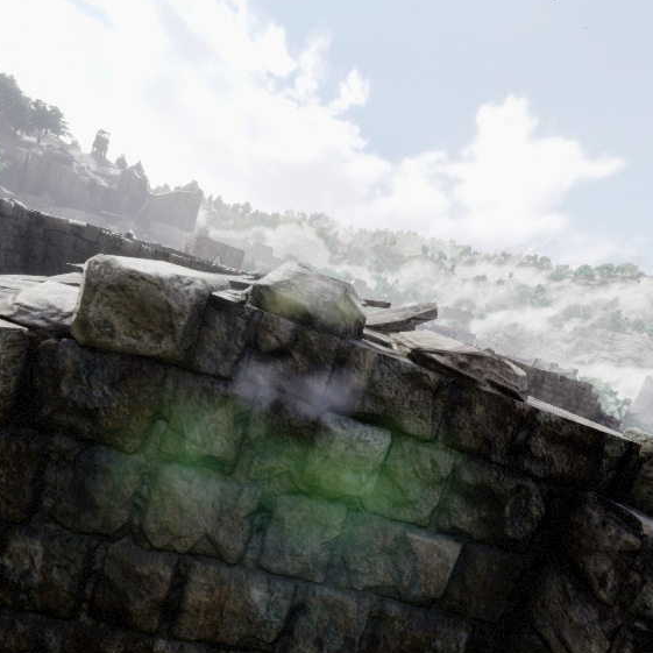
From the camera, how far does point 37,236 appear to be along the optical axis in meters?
10.1

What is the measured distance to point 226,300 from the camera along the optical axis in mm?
1561

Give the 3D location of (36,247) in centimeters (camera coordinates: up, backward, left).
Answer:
(219, -1011, 811)

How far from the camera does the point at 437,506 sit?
182 cm

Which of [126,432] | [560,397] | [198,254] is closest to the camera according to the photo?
[126,432]

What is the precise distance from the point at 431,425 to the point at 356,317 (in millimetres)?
629

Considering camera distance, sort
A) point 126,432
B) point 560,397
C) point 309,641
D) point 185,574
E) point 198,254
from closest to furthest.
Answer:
point 126,432 → point 185,574 → point 309,641 → point 560,397 → point 198,254

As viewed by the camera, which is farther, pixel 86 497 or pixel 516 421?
pixel 516 421

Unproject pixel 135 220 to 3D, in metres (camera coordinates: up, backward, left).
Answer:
(21.28, -74.41, 38.71)

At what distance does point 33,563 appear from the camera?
5.26 feet

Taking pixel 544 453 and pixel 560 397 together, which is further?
pixel 560 397

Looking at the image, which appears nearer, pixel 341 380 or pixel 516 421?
pixel 341 380

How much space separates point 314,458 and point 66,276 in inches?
350

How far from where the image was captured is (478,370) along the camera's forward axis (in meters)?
1.78

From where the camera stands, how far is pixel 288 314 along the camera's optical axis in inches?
65.1

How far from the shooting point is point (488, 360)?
1.79m

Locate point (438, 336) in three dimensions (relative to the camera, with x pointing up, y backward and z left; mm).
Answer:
(-60, -1974, -580)

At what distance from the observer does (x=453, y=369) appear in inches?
68.9

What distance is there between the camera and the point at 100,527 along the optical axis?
1621mm

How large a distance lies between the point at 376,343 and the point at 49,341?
1.56 m

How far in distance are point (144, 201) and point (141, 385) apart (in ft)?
292

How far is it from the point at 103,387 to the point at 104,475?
1.35 feet

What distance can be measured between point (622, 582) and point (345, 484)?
1.24m
